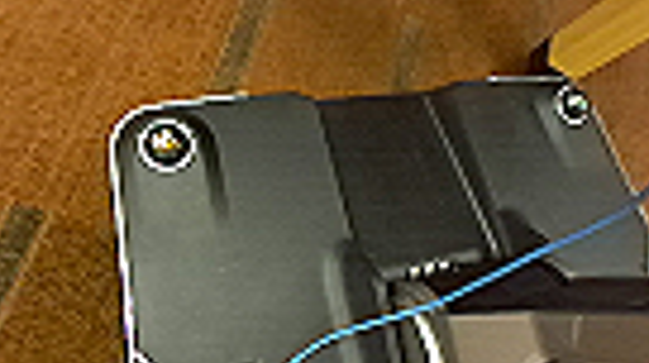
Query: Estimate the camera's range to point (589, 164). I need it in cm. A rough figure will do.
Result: Somewhere near 59 cm.
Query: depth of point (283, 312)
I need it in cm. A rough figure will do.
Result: Close to 40 cm.
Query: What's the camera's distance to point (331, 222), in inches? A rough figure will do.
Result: About 18 in from the camera.
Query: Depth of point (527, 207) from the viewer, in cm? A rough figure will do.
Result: Approximately 53 cm.
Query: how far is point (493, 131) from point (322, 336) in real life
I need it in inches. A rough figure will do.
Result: Approximately 14 in.
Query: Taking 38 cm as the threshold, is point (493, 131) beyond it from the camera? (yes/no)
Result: Yes
